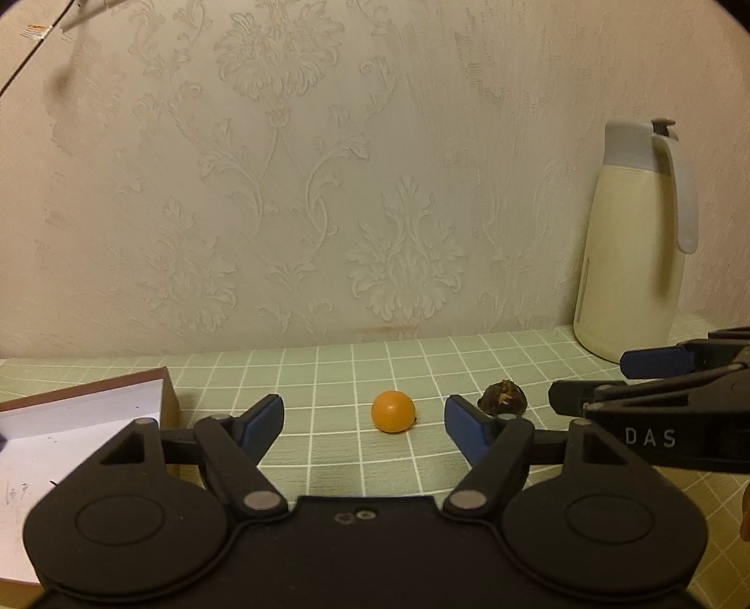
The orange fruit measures 35 mm across.
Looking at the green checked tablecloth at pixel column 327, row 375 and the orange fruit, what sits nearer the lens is the orange fruit.
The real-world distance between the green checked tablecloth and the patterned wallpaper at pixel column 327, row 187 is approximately 195 mm.
